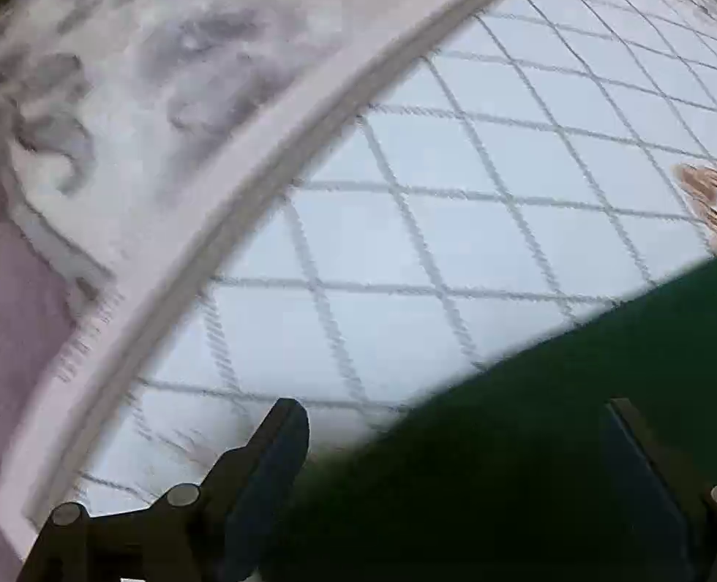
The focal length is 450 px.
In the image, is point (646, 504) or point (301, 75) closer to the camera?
point (646, 504)

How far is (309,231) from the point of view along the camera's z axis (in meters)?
0.234

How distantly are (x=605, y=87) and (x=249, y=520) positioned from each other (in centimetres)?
31.9

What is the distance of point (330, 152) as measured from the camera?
9.78 inches

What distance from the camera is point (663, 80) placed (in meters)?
0.256

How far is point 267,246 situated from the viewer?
233 mm

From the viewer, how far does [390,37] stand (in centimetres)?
27.6

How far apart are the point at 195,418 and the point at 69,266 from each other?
13.2cm

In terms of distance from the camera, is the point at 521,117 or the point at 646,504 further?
the point at 521,117

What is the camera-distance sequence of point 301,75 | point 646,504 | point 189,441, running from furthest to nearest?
point 301,75, point 189,441, point 646,504

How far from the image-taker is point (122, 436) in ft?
0.684

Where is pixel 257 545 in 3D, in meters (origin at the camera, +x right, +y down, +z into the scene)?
(-0.023, 0.052, 0.081)

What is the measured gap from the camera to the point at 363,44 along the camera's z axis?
275 millimetres

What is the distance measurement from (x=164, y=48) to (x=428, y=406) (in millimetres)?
319

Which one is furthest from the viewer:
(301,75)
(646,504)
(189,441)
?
(301,75)

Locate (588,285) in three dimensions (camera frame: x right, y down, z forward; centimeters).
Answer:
(12.0, -0.2, 21.3)

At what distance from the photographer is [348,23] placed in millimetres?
284

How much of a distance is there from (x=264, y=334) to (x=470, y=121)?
0.555 ft

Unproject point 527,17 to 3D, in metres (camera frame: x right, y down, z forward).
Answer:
(0.119, -0.209, 0.278)

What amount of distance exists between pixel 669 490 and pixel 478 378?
13.7 cm

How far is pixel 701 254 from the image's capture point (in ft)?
0.695

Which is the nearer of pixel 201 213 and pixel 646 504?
pixel 646 504

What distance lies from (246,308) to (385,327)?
71mm
